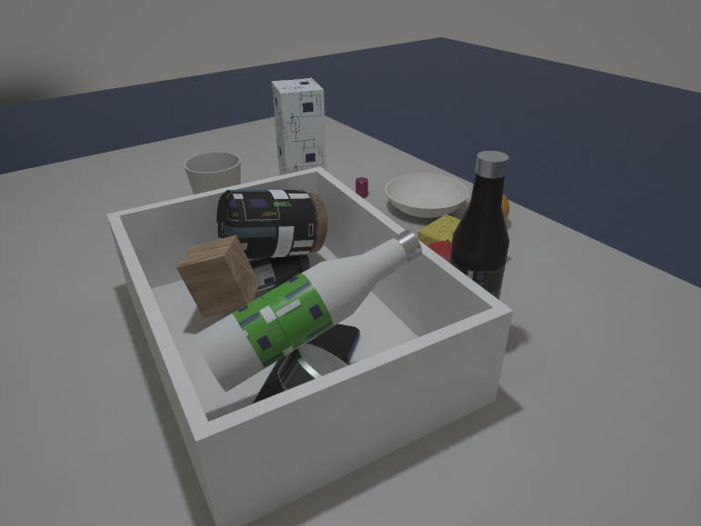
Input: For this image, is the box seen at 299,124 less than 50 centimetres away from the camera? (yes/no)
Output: no
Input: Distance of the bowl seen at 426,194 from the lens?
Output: About 96.9 centimetres.
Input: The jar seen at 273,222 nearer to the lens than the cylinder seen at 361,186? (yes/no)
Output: yes
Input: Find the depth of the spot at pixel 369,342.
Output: 64.0 centimetres from the camera.
